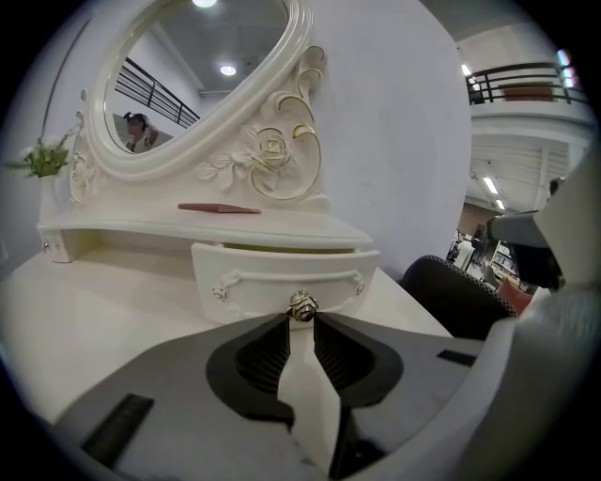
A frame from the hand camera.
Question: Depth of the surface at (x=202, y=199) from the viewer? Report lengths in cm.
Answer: 20.9

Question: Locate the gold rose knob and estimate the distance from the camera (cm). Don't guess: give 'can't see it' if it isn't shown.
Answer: (x=301, y=306), 10.7 cm

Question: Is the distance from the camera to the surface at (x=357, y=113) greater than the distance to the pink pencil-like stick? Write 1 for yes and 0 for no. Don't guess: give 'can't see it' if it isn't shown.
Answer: 1

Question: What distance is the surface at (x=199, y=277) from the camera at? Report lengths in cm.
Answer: 10.7

